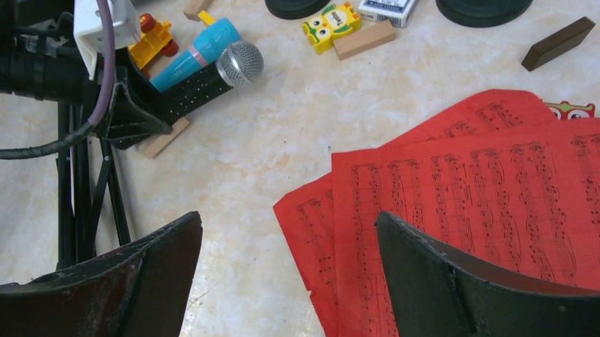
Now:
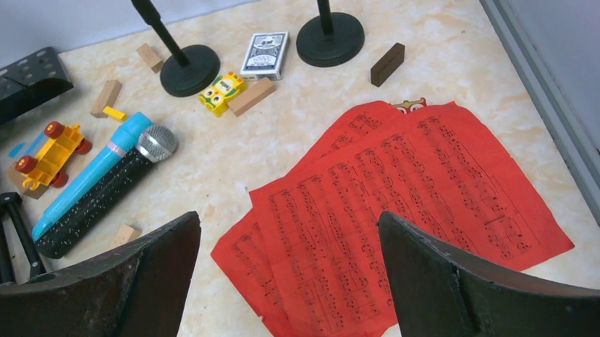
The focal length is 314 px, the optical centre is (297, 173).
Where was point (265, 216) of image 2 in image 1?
[342, 186]
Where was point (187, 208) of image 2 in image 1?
[260, 149]
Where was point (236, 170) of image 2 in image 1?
[323, 123]
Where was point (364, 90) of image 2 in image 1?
[508, 70]
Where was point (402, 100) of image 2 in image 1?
[560, 99]
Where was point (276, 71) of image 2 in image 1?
[402, 17]
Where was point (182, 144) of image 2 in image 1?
[271, 74]
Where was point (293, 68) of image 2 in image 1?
[424, 17]
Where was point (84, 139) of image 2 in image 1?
[172, 40]
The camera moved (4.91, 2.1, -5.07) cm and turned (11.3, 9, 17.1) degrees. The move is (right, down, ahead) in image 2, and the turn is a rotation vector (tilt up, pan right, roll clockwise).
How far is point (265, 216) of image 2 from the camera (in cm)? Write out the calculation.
In image 1: (342, 186)
Lens distortion: small
With the camera's turn undone = (342, 186) rotated by (-11.3, -9, -17.1) degrees = (305, 241)
Parallax in x = 305 - 265 = 40 px
Pixels from centre = 305 - 297 = 8 px
Depth = (focal length * move right - pixels from centre * move ahead) / parallax = (314 * 4.91 - 8 * (-5.07)) / 40 = (1541.74 - (-40.56)) / 40 = 1582.3 / 40 = 39.6 cm
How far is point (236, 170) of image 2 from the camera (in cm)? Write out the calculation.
In image 1: (323, 123)
Lens distortion: small
With the camera's turn undone = (323, 123) rotated by (-11.3, -9, -17.1) degrees = (268, 186)
Parallax in x = 268 - 236 = 32 px
Pixels from centre = 268 - 297 = -29 px
Depth = (focal length * move right - pixels from centre * move ahead) / parallax = (314 * 4.91 - (-29) * (-5.07)) / 32 = (1541.74 - 147.03) / 32 = 1394.71 / 32 = 43.6 cm
